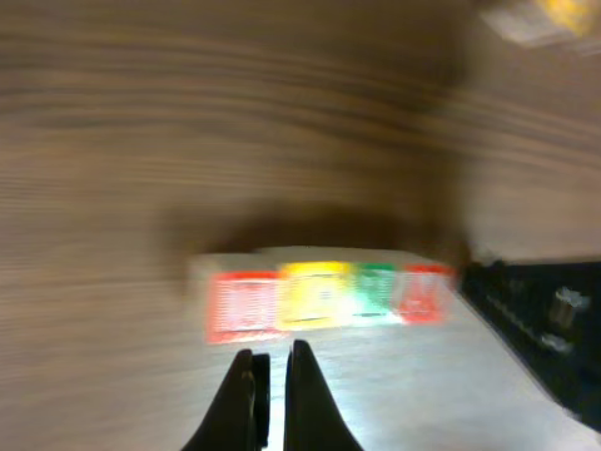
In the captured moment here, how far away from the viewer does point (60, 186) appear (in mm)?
148

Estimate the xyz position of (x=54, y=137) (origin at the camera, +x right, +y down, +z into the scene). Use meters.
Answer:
(-0.093, -0.033, 0.144)

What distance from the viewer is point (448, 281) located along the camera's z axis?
10.31 inches

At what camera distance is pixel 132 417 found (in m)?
0.178

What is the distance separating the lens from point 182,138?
168 millimetres

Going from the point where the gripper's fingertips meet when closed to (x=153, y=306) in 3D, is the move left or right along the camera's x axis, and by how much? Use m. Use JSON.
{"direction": "left", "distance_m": 0.055}

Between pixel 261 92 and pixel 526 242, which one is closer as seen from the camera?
pixel 261 92

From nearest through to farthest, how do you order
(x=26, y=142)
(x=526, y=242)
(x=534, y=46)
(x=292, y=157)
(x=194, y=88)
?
(x=26, y=142), (x=194, y=88), (x=292, y=157), (x=534, y=46), (x=526, y=242)

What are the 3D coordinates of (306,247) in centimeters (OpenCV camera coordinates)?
(0.2, 1.1, 20.7)

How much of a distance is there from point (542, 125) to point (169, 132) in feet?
0.790

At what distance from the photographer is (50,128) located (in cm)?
14.3

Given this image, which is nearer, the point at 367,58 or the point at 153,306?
the point at 153,306

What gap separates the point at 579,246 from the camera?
1.059ft

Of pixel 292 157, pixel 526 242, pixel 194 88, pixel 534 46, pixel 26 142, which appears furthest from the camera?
pixel 526 242

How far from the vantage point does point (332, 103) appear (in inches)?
7.86

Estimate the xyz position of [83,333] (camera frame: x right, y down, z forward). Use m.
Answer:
(-0.091, 0.045, 0.162)

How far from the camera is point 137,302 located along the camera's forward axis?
6.70 inches

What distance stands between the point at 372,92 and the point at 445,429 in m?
0.230

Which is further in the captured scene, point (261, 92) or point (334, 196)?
point (334, 196)

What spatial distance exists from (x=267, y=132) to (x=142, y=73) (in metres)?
0.059

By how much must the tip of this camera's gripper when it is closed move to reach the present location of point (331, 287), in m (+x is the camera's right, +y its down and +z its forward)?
(0.023, -0.007, 0.086)

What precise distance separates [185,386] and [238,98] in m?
0.136

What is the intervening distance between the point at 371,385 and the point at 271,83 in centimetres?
18.0

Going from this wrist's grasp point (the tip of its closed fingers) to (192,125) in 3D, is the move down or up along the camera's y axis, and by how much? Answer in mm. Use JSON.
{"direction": "up", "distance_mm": 76}

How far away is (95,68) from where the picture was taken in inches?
5.80

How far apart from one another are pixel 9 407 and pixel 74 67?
137 millimetres

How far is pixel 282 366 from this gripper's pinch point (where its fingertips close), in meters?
0.126
